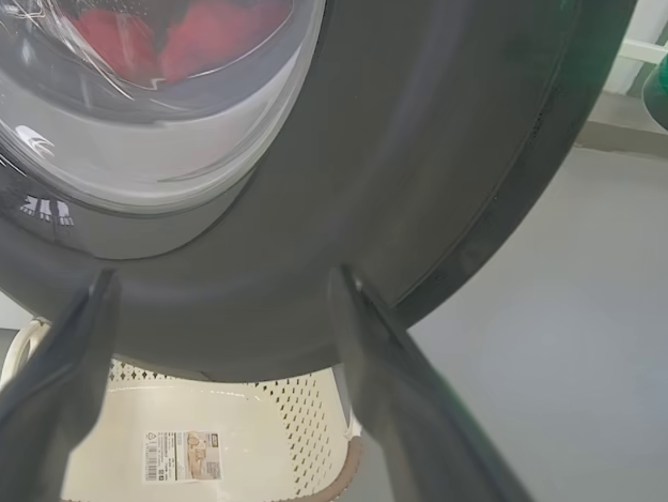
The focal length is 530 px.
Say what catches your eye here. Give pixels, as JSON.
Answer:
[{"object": "door glass", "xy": [183, 37]}]

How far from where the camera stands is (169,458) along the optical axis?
0.506 metres

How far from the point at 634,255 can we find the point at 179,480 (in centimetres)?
86.9

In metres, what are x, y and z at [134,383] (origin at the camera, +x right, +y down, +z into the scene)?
(-0.214, 0.145, 0.550)

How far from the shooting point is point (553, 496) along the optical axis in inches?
24.21

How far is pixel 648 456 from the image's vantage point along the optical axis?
69.4 cm

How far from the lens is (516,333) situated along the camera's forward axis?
0.791 m

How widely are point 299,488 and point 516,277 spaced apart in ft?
1.719

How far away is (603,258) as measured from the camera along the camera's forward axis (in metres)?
0.995

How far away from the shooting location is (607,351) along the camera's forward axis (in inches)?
32.04

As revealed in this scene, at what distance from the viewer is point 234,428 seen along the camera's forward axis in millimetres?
551

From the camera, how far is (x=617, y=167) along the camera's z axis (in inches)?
50.83

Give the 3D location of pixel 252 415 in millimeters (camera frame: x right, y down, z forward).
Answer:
(-87, 174, 565)

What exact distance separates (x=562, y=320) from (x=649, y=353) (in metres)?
0.117
